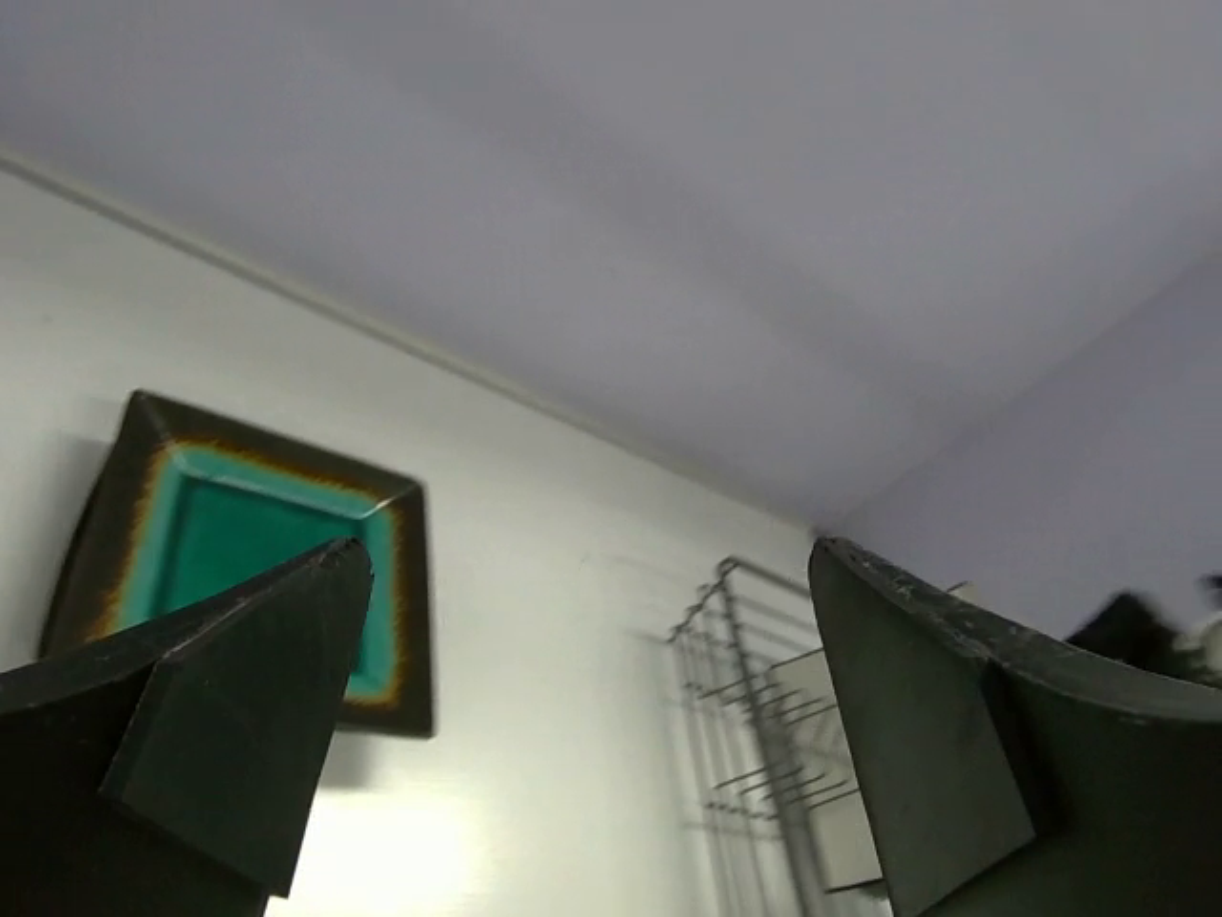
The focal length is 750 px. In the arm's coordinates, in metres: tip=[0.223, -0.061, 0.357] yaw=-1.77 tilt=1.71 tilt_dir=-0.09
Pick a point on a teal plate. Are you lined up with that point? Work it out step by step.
Teal plate: pixel (205, 497)
Where the gripper would land if lowered vertically: below the picture
Error right in the picture ≈ -0.069 m
Error up in the picture ≈ 0.236 m
Picture right, in the arm's axes = (cos(yaw), sin(yaw)) = (cos(-1.77), sin(-1.77)) = (-0.198, -0.980)
Picture up, in the arm's axes = (-sin(yaw), cos(yaw)) = (0.980, -0.198)
Move = error right × picture right + error up × picture up = -0.069 × (-0.198, -0.980) + 0.236 × (0.980, -0.198) = (0.245, 0.021) m
Goal = tip + move = (0.223, -0.061) + (0.245, 0.021) = (0.468, -0.040) m
Length of the move = √(0.245² + 0.021²) = 0.246 m
Lined up (within 0.02 m)? 0.246 ≥ 0.02, so no
